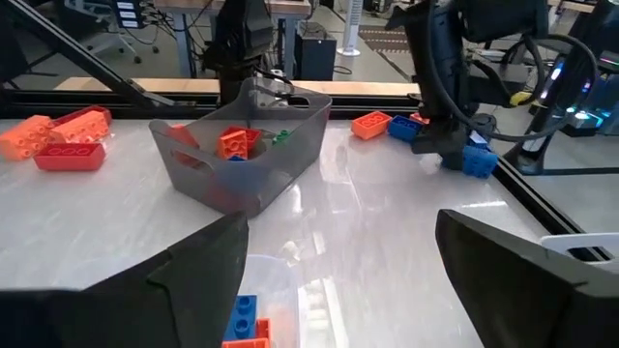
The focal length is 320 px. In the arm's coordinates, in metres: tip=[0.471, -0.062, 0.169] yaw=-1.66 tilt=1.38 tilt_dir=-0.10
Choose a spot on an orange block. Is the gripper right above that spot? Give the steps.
Orange block: pixel (370, 123)
Spot straight below the gripper: below the picture
Gap right in the picture ≈ 0.094 m
Gap up in the picture ≈ 0.386 m
Picture right, in the arm's axes = (cos(yaw), sin(yaw)) = (cos(-1.66), sin(-1.66)) = (-0.089, -0.996)
Picture up, in the arm's axes = (-sin(yaw), cos(yaw)) = (0.996, -0.089)
Move = gap right · picture right + gap up · picture up = 0.094 · (-0.089, -0.996) + 0.386 · (0.996, -0.089) = (0.376, -0.128) m
Goal = tip + move = (0.471, -0.062) + (0.376, -0.128) = (0.847, -0.190) m
Distance to move = √(0.376² + (-0.128)²) = 0.397 m
Lined up (within 0.02 m)? 0.397 ≥ 0.02, so no
